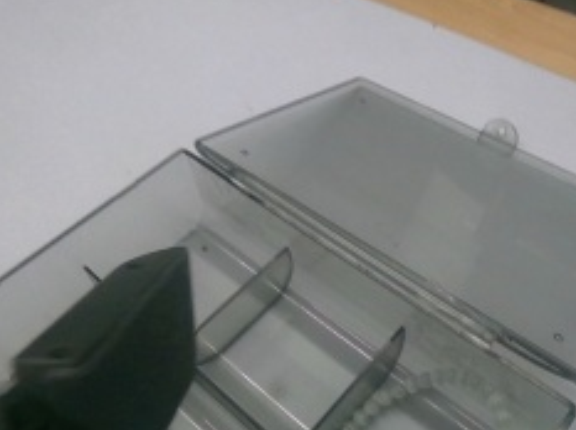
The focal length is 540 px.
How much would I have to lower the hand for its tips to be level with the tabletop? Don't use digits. one hundred six millimetres
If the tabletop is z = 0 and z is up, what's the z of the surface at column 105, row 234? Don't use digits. thirty-four millimetres
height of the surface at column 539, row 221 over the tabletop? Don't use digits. zero millimetres
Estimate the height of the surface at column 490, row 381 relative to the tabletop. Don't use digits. thirty-one millimetres
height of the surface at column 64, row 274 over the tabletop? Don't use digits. thirty millimetres
